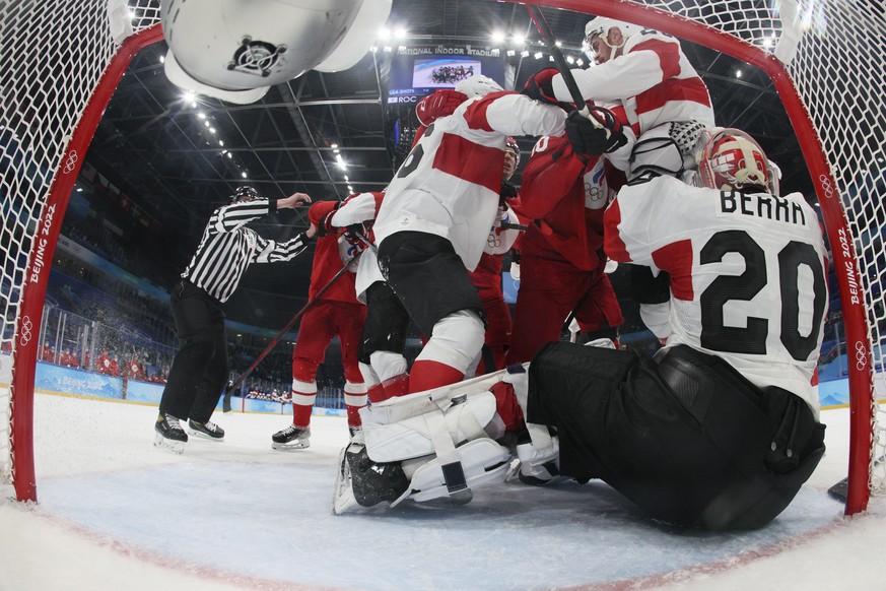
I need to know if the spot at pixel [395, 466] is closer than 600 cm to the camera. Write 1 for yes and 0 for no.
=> 1
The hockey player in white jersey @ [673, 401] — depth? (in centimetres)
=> 205 cm.
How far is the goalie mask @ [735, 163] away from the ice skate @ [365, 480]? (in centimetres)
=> 155 cm.
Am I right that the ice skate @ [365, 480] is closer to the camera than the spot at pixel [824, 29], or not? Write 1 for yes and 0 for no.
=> 1
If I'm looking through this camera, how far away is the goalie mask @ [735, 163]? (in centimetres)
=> 230 cm.
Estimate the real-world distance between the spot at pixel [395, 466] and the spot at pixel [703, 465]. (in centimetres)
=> 93 cm.
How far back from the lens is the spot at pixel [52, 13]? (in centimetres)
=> 250 cm.
